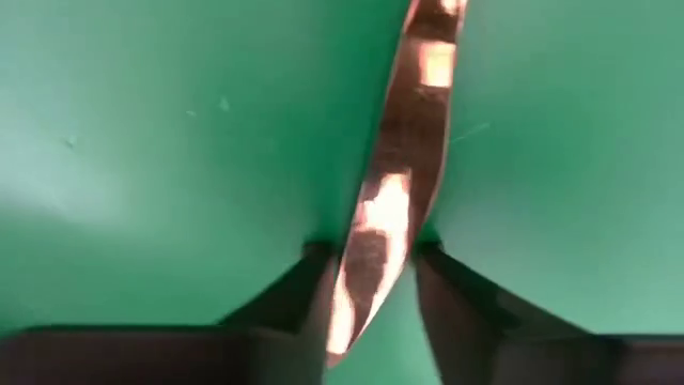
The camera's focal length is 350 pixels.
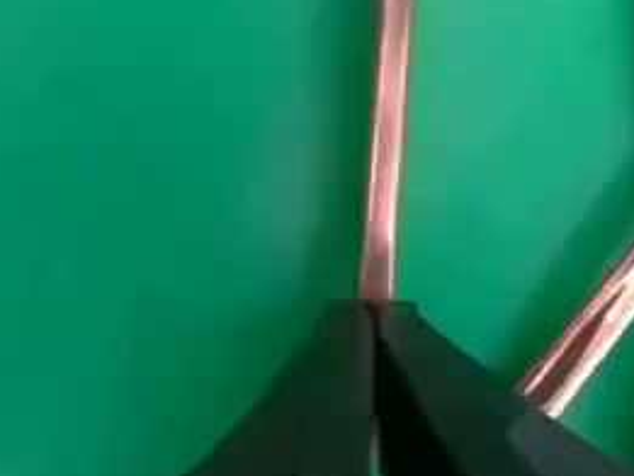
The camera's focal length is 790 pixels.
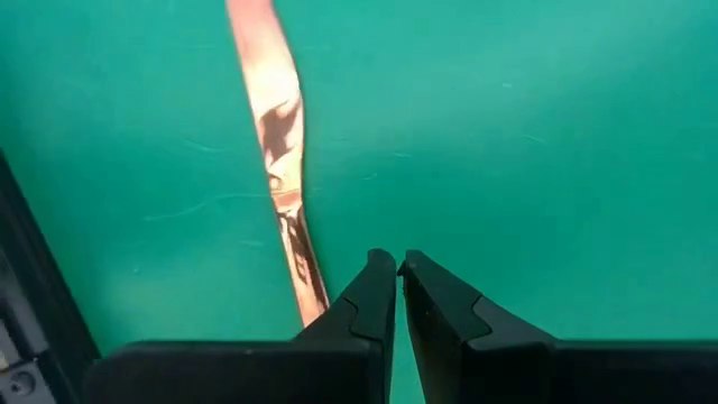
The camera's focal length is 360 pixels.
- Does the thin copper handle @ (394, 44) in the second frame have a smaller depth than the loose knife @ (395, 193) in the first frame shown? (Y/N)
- N
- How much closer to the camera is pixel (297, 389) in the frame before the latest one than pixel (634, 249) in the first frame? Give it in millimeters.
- 21 mm
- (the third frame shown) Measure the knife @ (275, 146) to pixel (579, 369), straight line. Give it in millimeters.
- 125 mm
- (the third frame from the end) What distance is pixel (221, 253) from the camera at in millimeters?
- 106 mm
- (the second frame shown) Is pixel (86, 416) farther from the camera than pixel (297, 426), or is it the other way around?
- pixel (86, 416)
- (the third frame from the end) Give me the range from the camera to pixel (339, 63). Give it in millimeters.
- 79 mm
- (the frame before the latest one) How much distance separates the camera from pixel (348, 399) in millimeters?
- 75 mm
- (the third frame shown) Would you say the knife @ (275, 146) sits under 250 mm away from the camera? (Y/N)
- Y
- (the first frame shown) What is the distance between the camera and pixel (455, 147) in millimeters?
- 89 mm
